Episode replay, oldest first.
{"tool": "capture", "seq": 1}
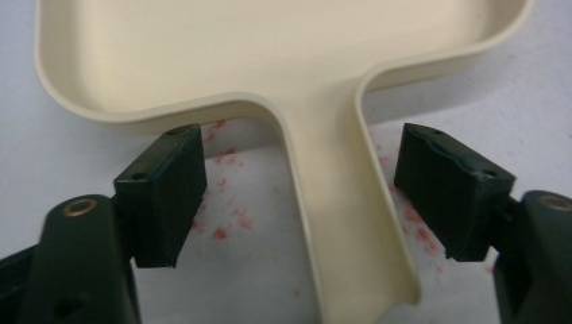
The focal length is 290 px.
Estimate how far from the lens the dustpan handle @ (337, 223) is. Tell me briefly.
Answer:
I'd say 9.8 centimeters.
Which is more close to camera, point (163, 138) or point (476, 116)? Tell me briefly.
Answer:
Point (163, 138) is closer.
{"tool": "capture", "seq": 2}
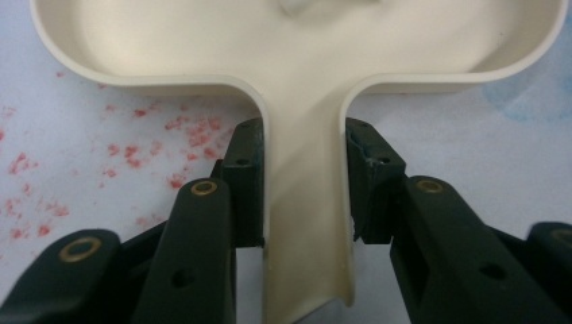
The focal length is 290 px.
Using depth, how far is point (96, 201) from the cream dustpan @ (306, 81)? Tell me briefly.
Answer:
It's about 9.1 centimeters.
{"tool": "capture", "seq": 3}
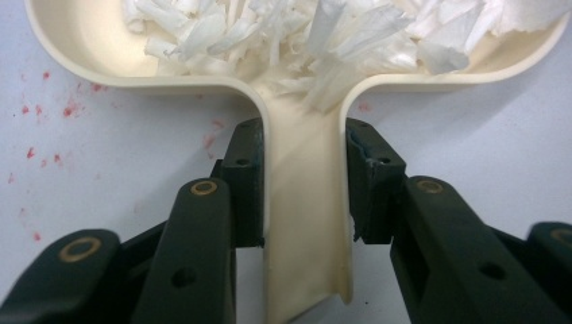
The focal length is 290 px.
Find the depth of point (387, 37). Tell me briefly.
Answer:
The camera is 9.1 centimeters from point (387, 37).
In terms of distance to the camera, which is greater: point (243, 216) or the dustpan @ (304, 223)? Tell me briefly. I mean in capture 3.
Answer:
The dustpan @ (304, 223), I'd say.
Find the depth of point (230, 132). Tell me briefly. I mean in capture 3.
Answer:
The camera is 11.5 centimeters from point (230, 132).
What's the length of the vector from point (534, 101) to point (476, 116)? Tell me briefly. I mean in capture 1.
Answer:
About 2.4 centimeters apart.
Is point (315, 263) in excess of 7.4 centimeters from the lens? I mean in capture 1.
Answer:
yes
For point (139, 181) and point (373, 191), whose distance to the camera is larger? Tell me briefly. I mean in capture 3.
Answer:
Point (139, 181) is farther.
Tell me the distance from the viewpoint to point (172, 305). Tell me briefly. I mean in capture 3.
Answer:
4.0 centimeters.
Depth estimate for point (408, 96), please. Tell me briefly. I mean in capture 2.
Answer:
Its depth is about 11.1 centimeters.
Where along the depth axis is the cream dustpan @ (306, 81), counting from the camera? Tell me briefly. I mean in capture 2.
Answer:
Estimated at 10.3 centimeters.
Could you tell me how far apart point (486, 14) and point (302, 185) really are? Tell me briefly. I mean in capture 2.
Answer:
Close to 8.9 centimeters.
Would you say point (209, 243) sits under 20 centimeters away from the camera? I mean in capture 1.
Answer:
yes
